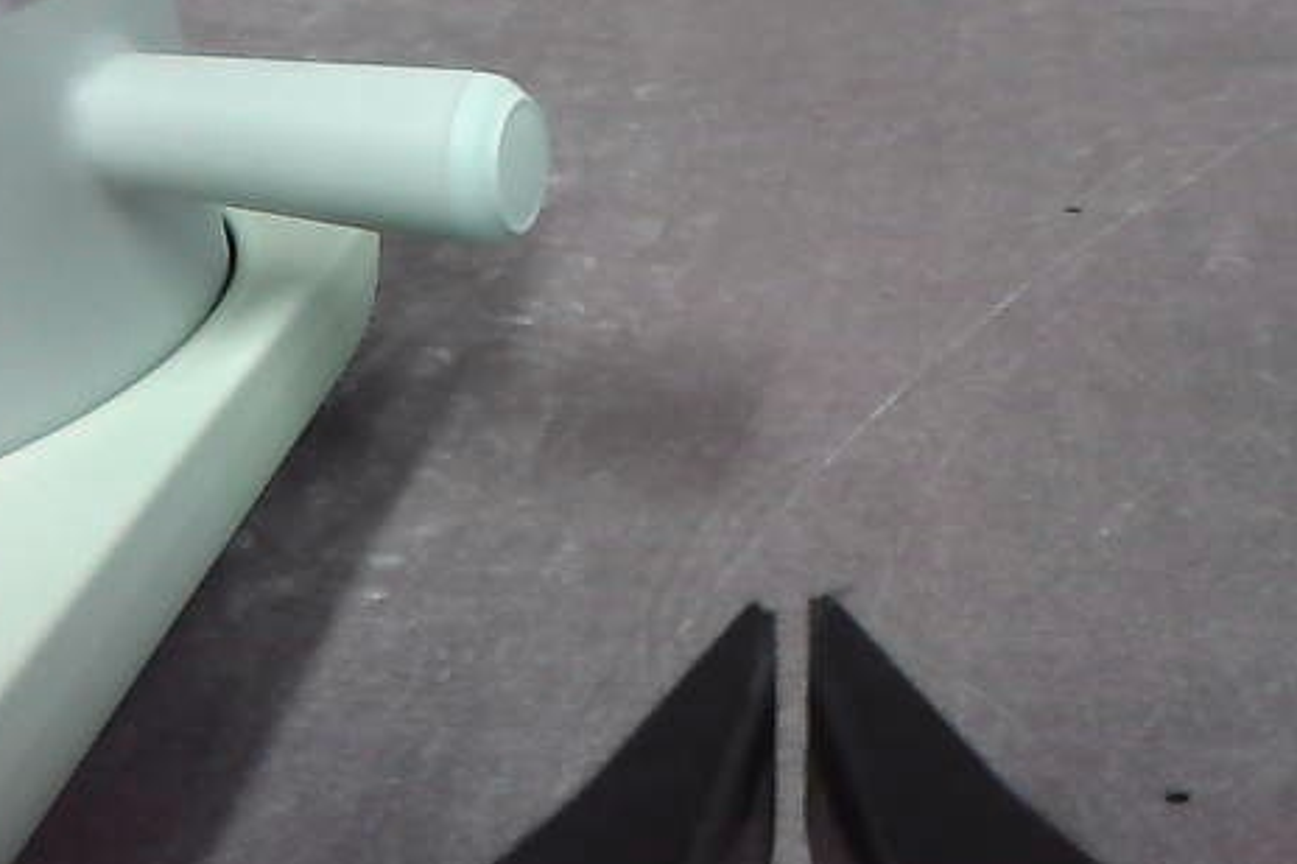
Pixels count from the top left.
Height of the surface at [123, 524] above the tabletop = 5.4 cm
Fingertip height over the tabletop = 11.7 cm
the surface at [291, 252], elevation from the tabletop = 5.8 cm
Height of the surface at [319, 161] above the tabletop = 10.9 cm
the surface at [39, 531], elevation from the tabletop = 5.6 cm
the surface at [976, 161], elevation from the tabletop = 0.0 cm
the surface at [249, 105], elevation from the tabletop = 11.6 cm
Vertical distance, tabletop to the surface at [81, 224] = 9.3 cm
